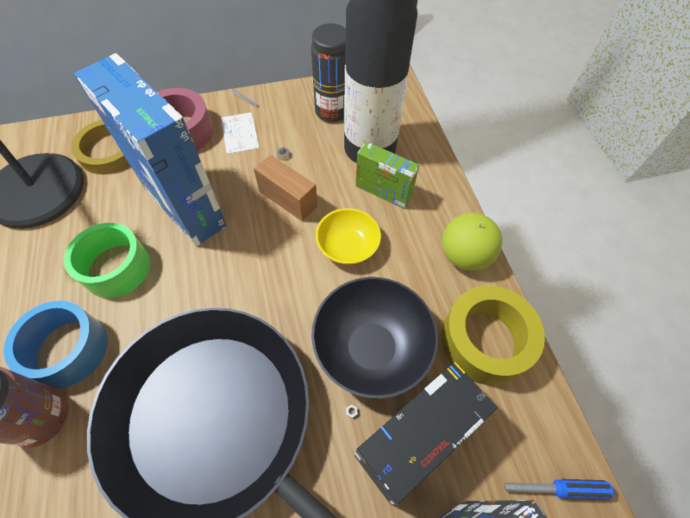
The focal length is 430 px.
- the box at <385, 174> camera depth: 62.8 cm
- nearer item, point <310, 22> vs point <393, 362>: point <393, 362>
- camera depth of the block at <286, 187>: 61.8 cm
- the bowl at <374, 337> depth (from camera): 56.4 cm
- estimated depth of point <222, 118>: 76.0 cm
- front-most of point <646, 149>, point <25, 421>: point <25, 421>
- sensor-to-point <396, 312> distance: 56.8 cm
